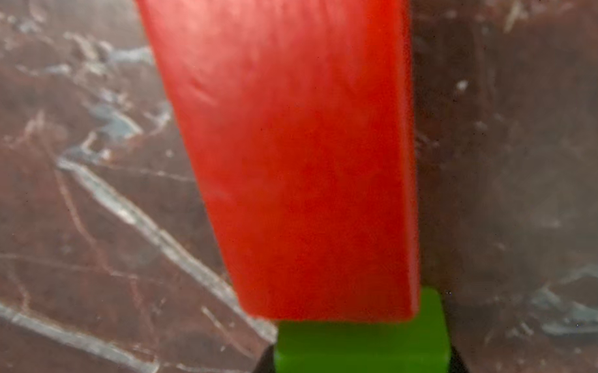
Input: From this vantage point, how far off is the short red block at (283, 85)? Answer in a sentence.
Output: The distance between the lens and the short red block at (283, 85) is 50 millimetres.
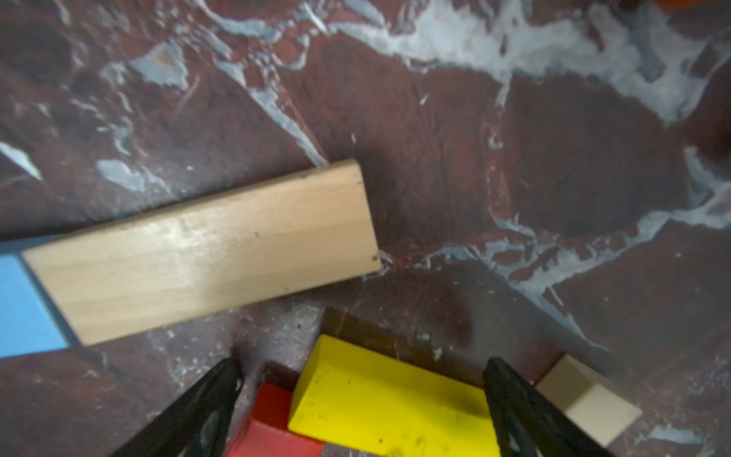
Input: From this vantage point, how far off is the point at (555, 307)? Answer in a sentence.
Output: The distance between the lens and the point at (555, 307) is 100 millimetres.
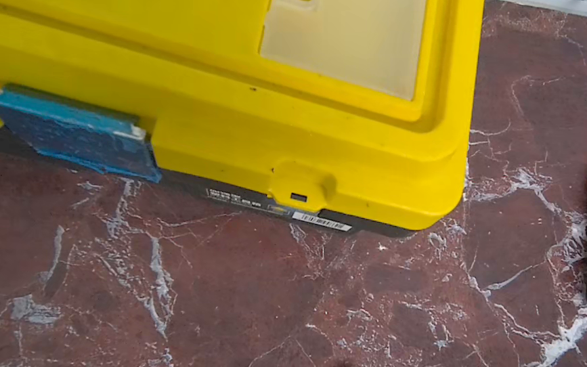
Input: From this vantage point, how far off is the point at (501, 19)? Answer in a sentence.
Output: The distance between the lens and the point at (501, 19) is 439 millimetres.
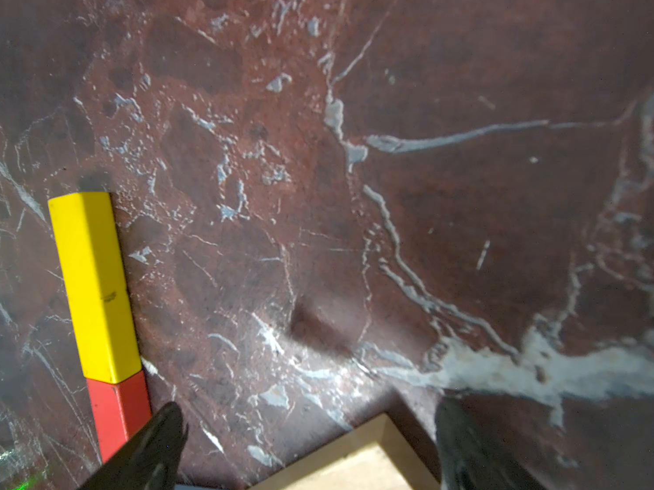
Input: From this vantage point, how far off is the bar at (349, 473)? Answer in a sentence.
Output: The distance between the lens and the bar at (349, 473) is 99 millimetres.
